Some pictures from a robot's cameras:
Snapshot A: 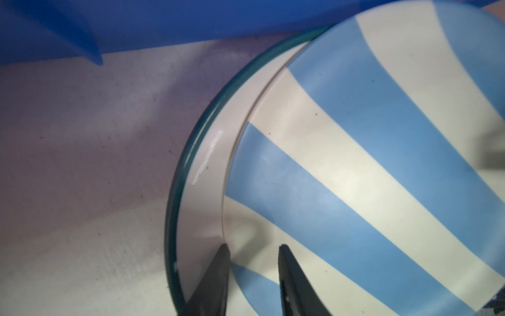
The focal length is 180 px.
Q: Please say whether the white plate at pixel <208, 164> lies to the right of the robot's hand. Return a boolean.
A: False
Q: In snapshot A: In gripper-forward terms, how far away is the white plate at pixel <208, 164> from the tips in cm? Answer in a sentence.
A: Along where the gripper points, the separation between its tips and the white plate at pixel <208, 164> is 1.1 centimeters.
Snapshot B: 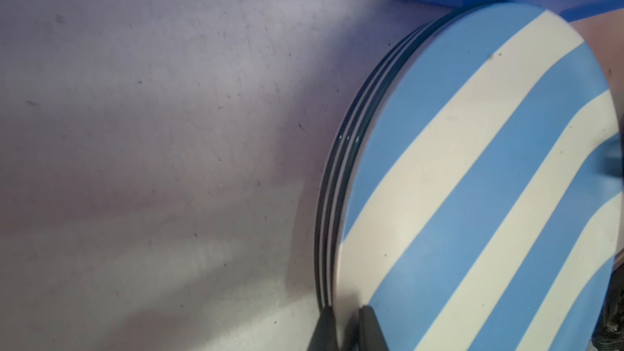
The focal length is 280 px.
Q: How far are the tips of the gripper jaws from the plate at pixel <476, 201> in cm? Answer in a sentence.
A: The plate at pixel <476, 201> sits 7.5 centimeters from the gripper's fingertips.
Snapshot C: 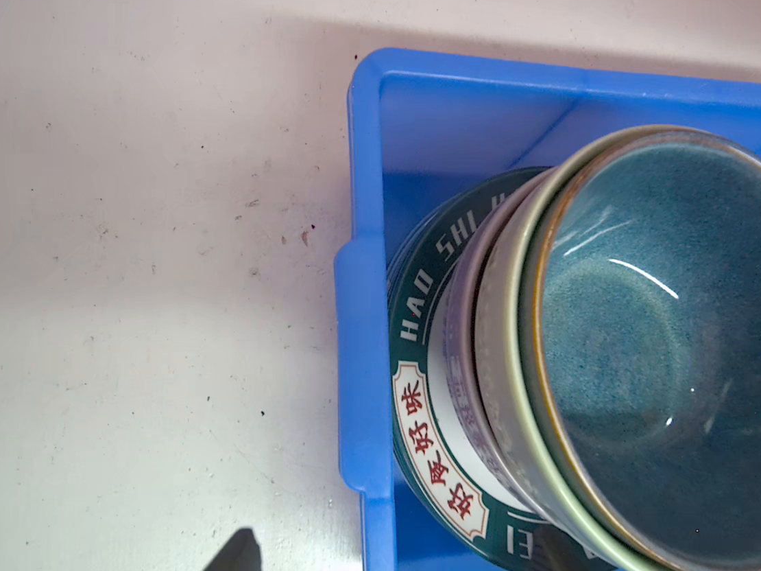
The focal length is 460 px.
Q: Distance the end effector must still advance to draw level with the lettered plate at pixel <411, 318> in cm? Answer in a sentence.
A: The approach-axis offset between the TCP and the lettered plate at pixel <411, 318> is 14.0 centimeters.
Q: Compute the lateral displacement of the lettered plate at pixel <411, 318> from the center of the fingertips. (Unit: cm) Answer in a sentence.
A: To line the gripper up with the lettered plate at pixel <411, 318>, it needs to move 1.0 centimeters right.
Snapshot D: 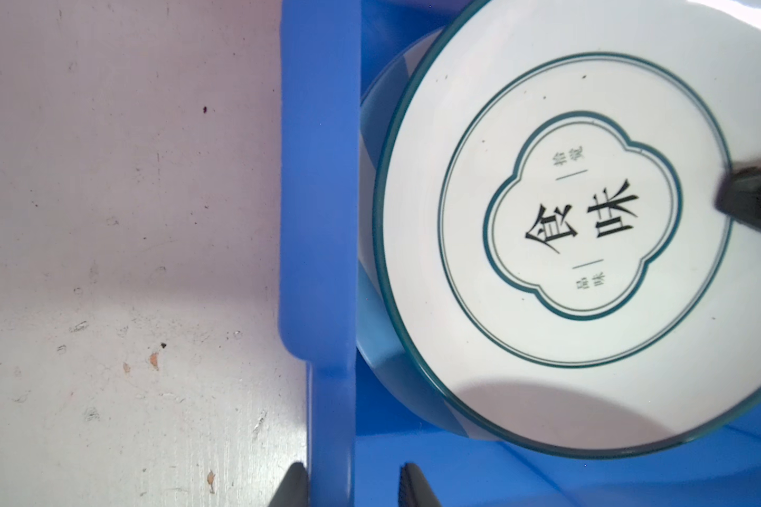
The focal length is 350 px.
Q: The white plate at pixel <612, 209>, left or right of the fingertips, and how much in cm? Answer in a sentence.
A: Measured sideways from the fingers, the position of the white plate at pixel <612, 209> is 12.7 centimeters right.
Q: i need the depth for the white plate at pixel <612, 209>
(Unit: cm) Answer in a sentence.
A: The white plate at pixel <612, 209> sits 17.1 centimeters from the camera.
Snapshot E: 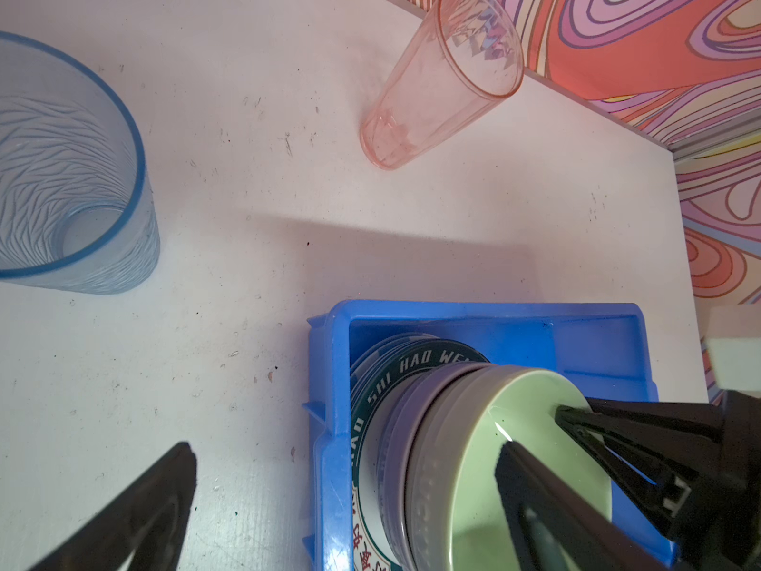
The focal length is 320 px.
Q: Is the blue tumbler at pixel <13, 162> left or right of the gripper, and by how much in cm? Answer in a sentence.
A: The left/right displacement of the blue tumbler at pixel <13, 162> relative to the tool tip is 17.1 centimeters left.
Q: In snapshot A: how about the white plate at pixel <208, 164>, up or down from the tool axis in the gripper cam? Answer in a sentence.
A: As shown by the wrist cam, the gripper reaches the white plate at pixel <208, 164> in aim by moving up.
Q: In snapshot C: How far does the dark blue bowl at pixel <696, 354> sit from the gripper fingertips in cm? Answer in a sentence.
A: The Euclidean distance from the gripper fingertips to the dark blue bowl at pixel <696, 354> is 18.4 centimeters.
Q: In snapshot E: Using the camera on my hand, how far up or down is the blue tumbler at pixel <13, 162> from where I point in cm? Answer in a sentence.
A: Relative to where the jaws point in the wrist view, the blue tumbler at pixel <13, 162> is 6.4 centimeters up.
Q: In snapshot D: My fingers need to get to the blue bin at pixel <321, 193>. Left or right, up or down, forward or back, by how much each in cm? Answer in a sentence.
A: Seen from the gripper's frame, the fingertips reach the blue bin at pixel <321, 193> by moving 0.7 centimeters left, 6.7 centimeters up and 2.7 centimeters forward.
